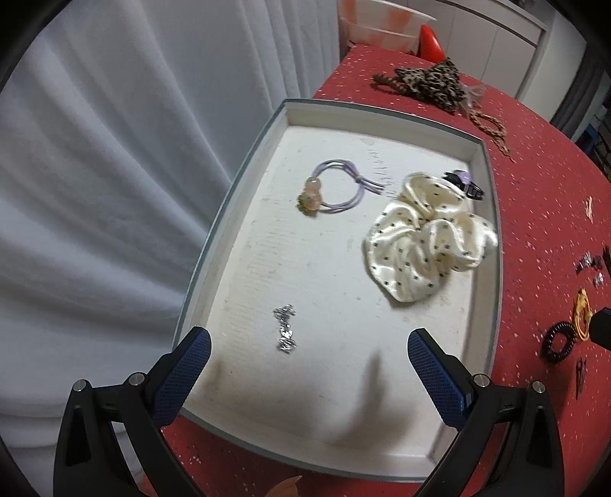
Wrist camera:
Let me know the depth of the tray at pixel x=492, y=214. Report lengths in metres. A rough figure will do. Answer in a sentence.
Relative to the camera, the tray at pixel x=492, y=214 sits at a depth of 0.14 metres.

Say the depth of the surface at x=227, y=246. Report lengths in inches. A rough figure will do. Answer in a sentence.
The surface at x=227, y=246 has a depth from the camera of 7 inches.

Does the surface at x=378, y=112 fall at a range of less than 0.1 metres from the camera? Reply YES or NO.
NO

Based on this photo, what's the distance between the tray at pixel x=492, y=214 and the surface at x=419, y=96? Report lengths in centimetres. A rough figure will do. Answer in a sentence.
A straight line from the tray at pixel x=492, y=214 to the surface at x=419, y=96 would be 19 centimetres long.

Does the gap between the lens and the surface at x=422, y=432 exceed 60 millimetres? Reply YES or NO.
YES

